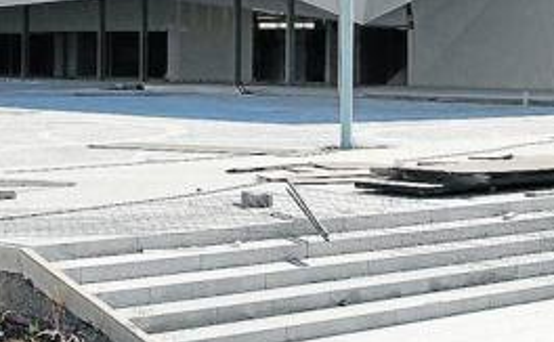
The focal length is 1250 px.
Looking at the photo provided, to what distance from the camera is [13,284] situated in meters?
8.44

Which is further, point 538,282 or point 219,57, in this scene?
point 219,57

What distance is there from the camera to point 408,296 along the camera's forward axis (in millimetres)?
9187

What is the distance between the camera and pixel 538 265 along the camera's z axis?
10.0 m

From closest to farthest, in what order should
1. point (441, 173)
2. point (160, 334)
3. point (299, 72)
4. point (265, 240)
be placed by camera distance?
1. point (160, 334)
2. point (265, 240)
3. point (441, 173)
4. point (299, 72)

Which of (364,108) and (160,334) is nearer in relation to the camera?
(160,334)

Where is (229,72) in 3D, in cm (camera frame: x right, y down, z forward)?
(-177, -371, 4724)

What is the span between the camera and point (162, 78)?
159 feet

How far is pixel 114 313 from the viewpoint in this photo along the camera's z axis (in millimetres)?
7769

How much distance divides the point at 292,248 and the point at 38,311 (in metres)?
2.01

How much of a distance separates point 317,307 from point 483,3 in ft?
111

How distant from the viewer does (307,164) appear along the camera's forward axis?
47.4ft

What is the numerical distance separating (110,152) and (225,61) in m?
29.9

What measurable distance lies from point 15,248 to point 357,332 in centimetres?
231

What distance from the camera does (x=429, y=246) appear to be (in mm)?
10086

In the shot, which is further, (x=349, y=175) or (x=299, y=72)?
(x=299, y=72)

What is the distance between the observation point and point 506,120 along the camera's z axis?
24584 mm

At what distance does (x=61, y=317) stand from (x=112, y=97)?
26929 millimetres

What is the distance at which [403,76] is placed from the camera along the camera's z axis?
45176mm

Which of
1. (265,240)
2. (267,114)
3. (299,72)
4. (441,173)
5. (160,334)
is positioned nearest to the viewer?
(160,334)

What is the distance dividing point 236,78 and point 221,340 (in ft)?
115

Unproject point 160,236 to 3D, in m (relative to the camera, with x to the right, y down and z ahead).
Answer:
(-0.83, 0.46, 9.16)

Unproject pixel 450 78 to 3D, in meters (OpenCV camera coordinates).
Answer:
(5.89, -3.13, 42.32)
